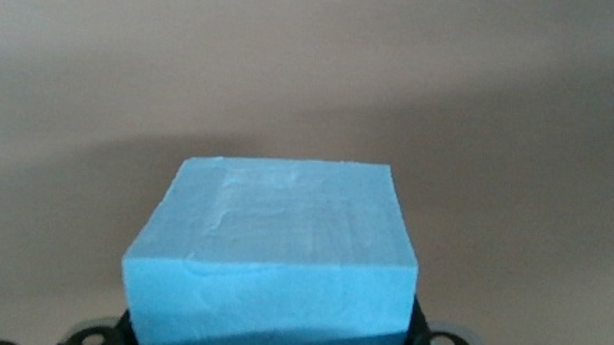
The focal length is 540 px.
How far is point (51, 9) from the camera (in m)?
0.237
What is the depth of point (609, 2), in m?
0.273
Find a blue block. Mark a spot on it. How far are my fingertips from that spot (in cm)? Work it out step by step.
Where the fingertips would meet: at (282, 312), depth: about 16.4 cm
Blue block: at (270, 270), depth: about 11.0 cm
Ahead = object depth - fingertip depth = 11.0 - 16.4 = -5.4 cm
Right of the fingertips: about 0.1 cm
Down from the fingertips: about -2.9 cm
Distance = sqrt(ahead^2 + right^2 + down^2) = sqrt((-5.4)^2 + 0.1^2 + (-2.9)^2) = 6.1 cm
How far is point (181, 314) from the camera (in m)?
0.112
